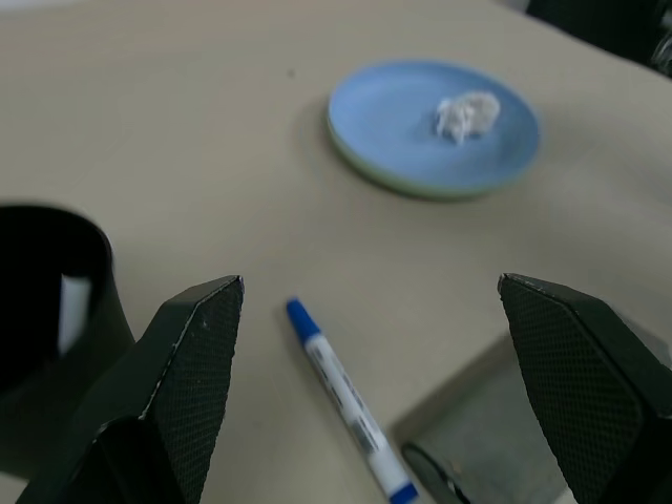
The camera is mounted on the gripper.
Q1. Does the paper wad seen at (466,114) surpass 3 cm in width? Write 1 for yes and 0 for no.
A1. 1

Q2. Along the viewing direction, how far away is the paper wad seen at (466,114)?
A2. 38.4 cm.

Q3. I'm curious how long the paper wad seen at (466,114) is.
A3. 6.5 cm.

